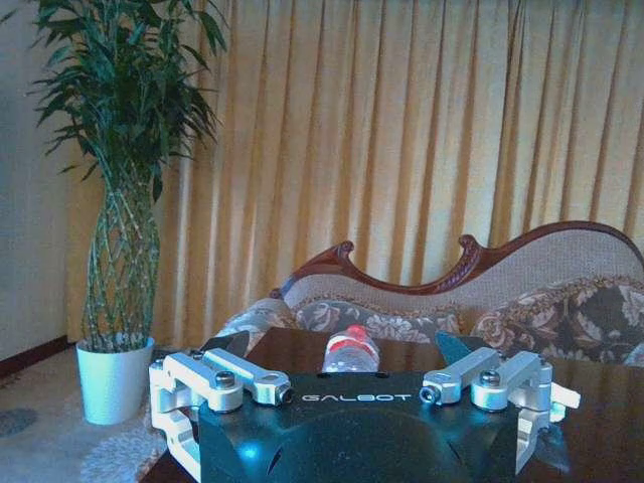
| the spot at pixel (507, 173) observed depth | 92 inches. |
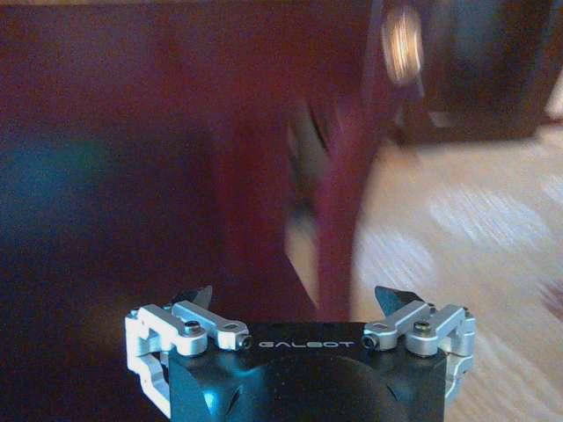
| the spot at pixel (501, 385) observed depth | 30 inches. |
